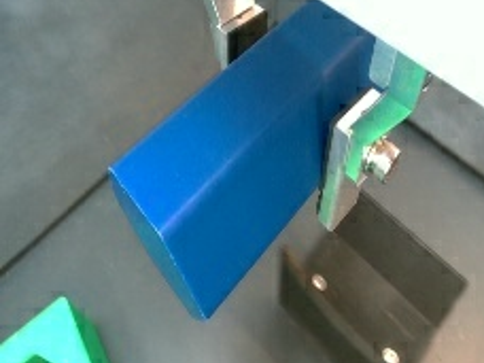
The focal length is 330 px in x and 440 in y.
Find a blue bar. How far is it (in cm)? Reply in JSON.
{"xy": [209, 189], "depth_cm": 10.1}
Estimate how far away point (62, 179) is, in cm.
33.8
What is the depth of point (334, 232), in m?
0.329
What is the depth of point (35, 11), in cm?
31.5
